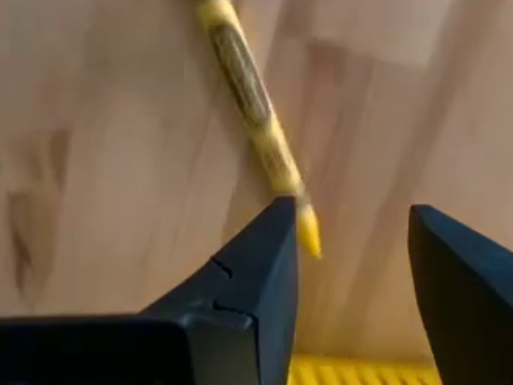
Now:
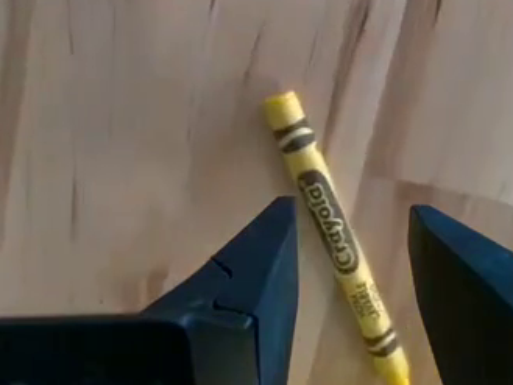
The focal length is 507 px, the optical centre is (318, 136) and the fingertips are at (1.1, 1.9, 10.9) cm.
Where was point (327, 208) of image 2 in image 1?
[238, 62]
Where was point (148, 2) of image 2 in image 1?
out of view
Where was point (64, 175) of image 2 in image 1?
out of view
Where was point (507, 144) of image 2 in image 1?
[417, 9]
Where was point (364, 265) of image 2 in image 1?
[275, 123]
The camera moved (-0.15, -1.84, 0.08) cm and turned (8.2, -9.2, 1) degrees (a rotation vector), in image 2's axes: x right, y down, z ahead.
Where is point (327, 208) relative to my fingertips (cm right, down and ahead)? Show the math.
Match in image 1: (238, 62)
Lens distortion: small
Corrected for the turn = (238, 62) rotated by (-8.2, 9.2, -1) degrees = (320, 136)
Disparity in y = 136 − 208 = -72 px
Pixels from centre = 136 − 136 = 0 px
Depth = (focal length × move down − pixels from centre × move ahead) ÷ disparity = (507 × (-1.84) − 0 × 0.08) ÷ (-72) = (-932.88 − 0) ÷ (-72) = -932.88 ÷ (-72) = 13.0 cm
Right of the camera = (x − centre x) × depth ÷ focal length = (327 − 318) × 13.0 ÷ 507 = 0.2 cm
Down from the camera = (y − centre y) × depth ÷ focal length = (208 − 136) × 13.0 ÷ 507 = 1.8 cm
From the fingertips = (right, down, depth) − fingertips = (0.2, 1.8, 13.0) − (1.1, 1.9, 10.9) = (-0.9, -0.1, 2.1) cm
Between the fingers? no
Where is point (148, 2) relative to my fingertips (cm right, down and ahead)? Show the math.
Match in image 1: out of view, so can't triangulate
Depth by eye ≈ 12.3 cm
Right of the camera = (x − centre x) × depth ÷ focal length = (148 − 318) × 12.3 ÷ 507 = -4.1 cm
Down from the camera = (y − centre y) × depth ÷ focal length = (2 − 136) × 12.3 ÷ 507 = -3.3 cm
From the fingertips = (right, down, depth) − fingertips = (-4.1, -3.3, 12.3) − (1.1, 1.9, 10.9) = (-5.2, -5.2, 1.4) cm
Between the fingers? no
